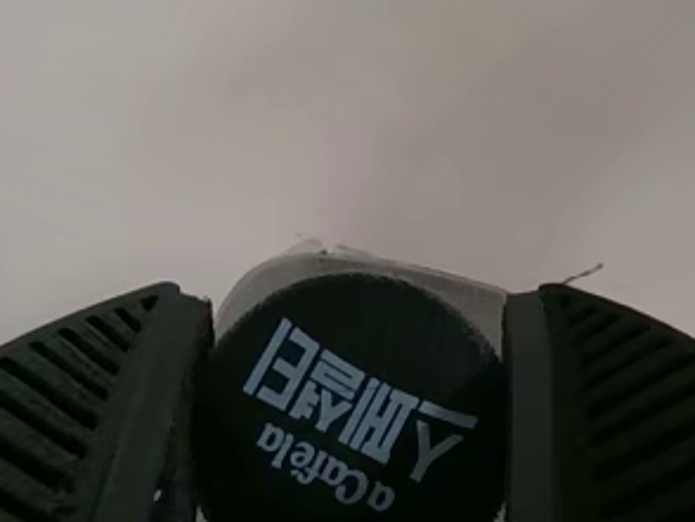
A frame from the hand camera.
How much farther away does the point at (204, 414) sit than the point at (693, 471)? Give it in cm. Return JSON.
Answer: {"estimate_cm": 2.5}
The point at (398, 483) vs the point at (573, 41), which is nearer the lens? Return JSON.
Answer: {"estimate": "point at (398, 483)"}
Give the depth of the point at (152, 157) relative to the camera. Give it in cm. Return JSON.
Answer: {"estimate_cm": 31.7}
